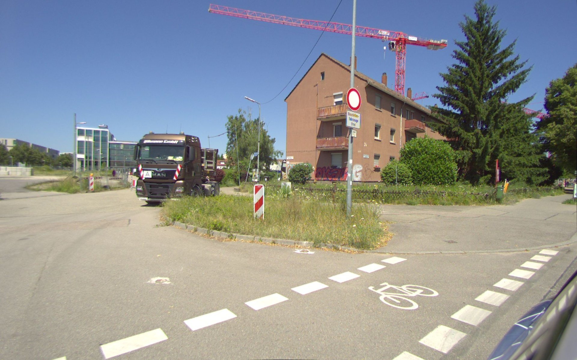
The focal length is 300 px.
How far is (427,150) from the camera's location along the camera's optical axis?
2592 cm

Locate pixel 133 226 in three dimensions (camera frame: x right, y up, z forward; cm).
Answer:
(-437, -140, 862)

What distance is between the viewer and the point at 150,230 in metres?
8.05

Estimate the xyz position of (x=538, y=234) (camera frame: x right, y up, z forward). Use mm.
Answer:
(6421, -1413, 7533)

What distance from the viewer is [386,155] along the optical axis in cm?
2967

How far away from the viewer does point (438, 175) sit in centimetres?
2531

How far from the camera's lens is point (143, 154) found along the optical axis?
14.7m

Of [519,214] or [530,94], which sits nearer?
[519,214]

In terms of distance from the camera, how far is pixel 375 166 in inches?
1092

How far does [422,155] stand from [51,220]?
25.6m

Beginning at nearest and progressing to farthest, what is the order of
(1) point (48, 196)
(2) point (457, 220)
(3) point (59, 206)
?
(2) point (457, 220) < (3) point (59, 206) < (1) point (48, 196)

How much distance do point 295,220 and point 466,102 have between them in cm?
2833

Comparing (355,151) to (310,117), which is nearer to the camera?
(355,151)

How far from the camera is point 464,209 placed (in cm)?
1237

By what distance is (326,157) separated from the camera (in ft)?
93.1

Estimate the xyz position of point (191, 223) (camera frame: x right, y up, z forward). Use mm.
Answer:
(-2390, -1170, 7634)

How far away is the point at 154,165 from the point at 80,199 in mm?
6752

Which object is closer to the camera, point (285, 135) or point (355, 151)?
point (355, 151)

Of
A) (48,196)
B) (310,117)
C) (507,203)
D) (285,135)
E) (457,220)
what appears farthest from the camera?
(285,135)

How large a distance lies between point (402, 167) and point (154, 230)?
780 inches

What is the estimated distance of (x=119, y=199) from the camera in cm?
1711

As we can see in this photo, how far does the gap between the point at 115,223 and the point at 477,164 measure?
29167 millimetres

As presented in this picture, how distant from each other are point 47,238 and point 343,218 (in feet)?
22.6
